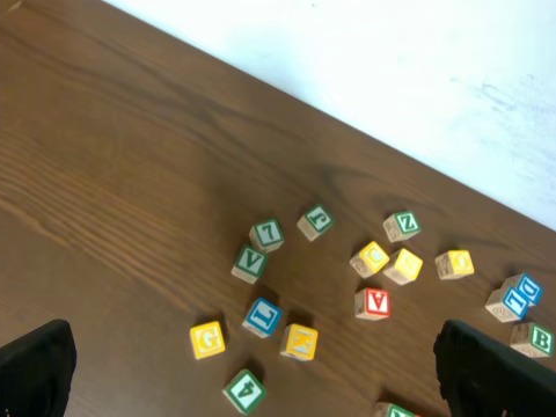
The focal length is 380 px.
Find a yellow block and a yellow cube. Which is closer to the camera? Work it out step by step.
Yellow block: at (409, 262), depth ~ 45.8 cm
Yellow cube: at (206, 335), depth ~ 38.2 cm
Depths: 38.2 < 45.8
Closer to the camera: yellow cube
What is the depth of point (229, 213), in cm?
47.6
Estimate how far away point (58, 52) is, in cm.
53.3
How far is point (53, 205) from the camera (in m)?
0.440
